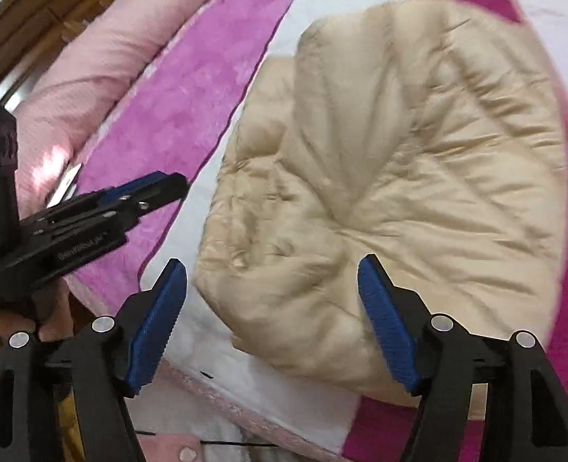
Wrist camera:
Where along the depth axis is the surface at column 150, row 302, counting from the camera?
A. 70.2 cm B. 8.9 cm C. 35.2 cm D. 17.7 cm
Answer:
B
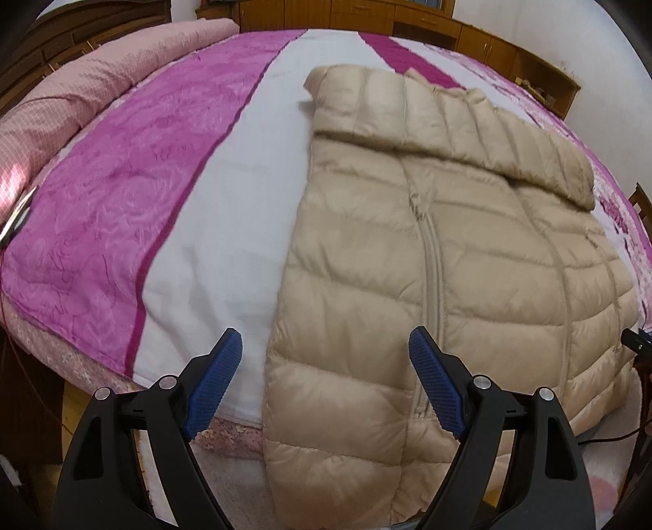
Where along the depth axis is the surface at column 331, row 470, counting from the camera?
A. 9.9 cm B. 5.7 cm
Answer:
A
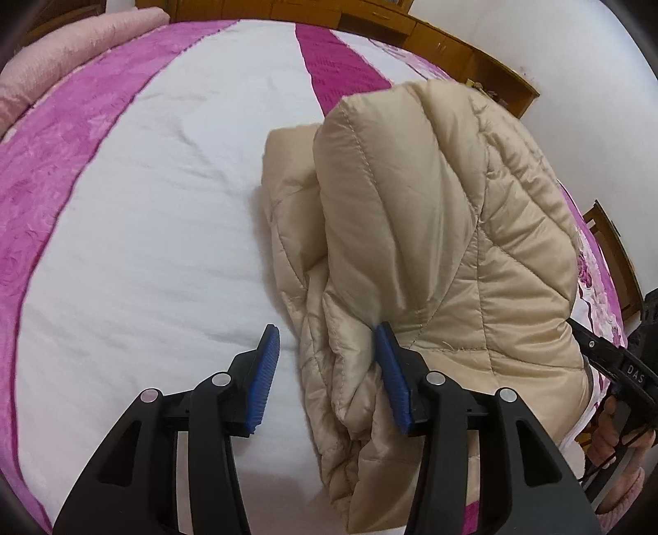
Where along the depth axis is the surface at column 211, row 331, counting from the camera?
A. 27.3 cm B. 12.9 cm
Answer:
B
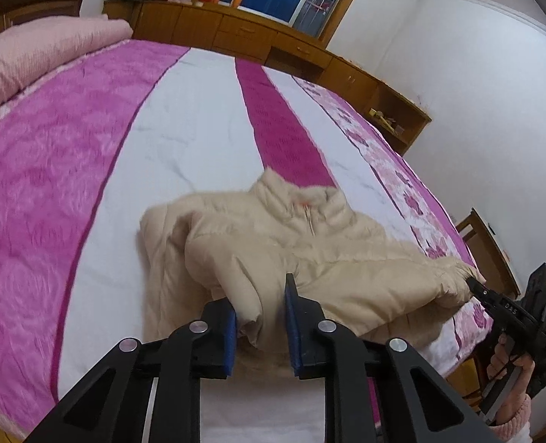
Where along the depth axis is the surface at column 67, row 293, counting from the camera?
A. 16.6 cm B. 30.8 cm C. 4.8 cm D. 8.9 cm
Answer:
A
